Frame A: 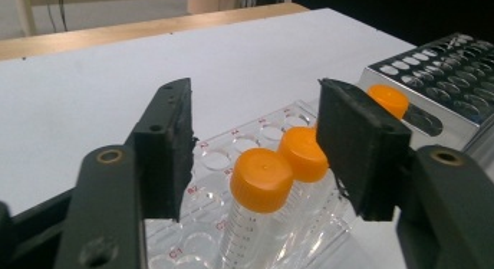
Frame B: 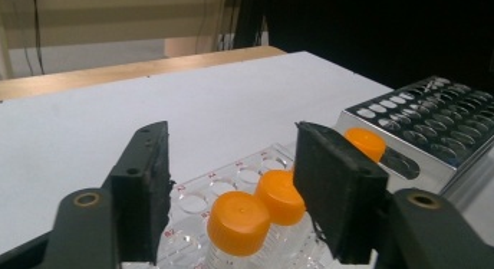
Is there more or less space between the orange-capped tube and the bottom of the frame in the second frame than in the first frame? less
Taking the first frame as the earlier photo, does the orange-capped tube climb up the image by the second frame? no
